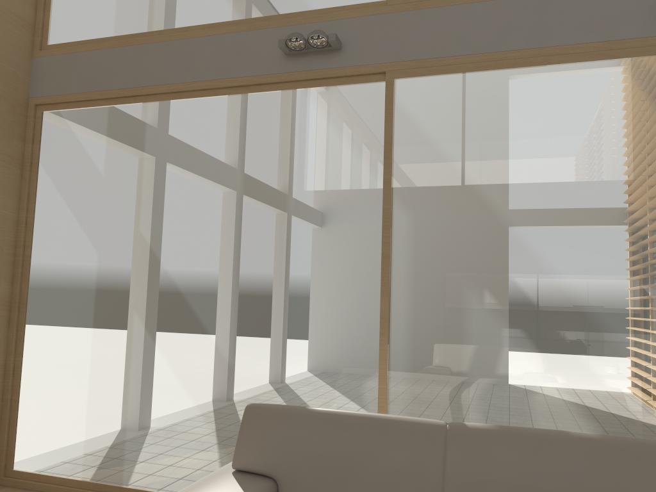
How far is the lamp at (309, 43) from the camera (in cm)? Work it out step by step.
Edges: (277, 44), (339, 39)
Real size: about 36.8 cm
Apparent size = sqrt((339 - 277)^2 + (44 - 39)^2) = 62 px
Focal length: about 570 px
Distance = focal length * real size / apparent size = 570 * 36.8 / 62 = 338.3 cm
